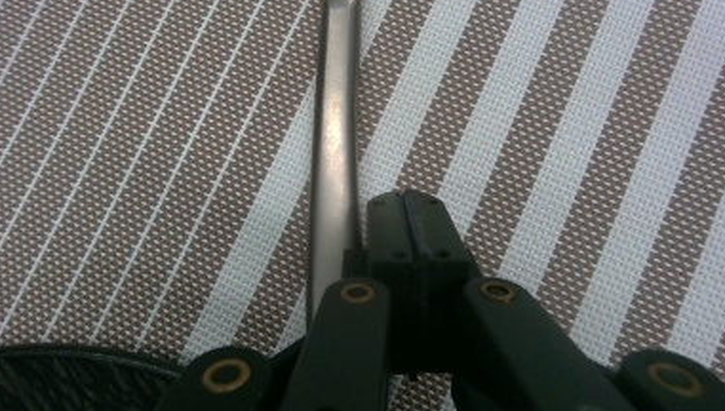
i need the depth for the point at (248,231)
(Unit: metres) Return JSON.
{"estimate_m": 0.114}
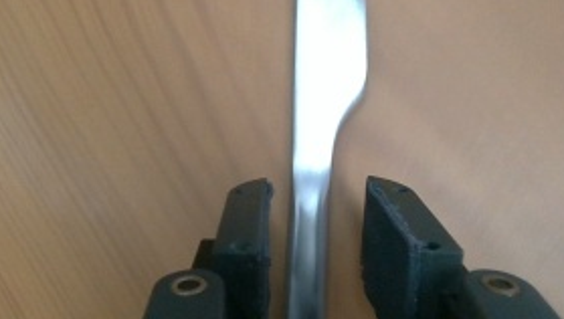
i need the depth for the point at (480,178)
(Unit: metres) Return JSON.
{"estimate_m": 0.120}
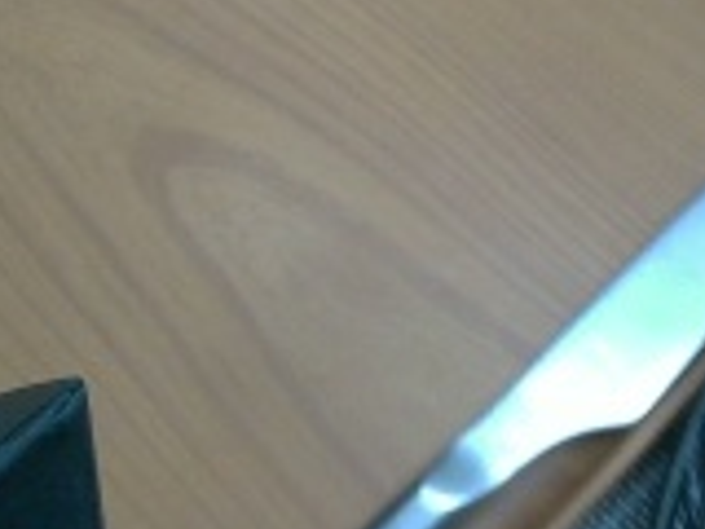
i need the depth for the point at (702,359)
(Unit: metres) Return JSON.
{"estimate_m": 0.162}
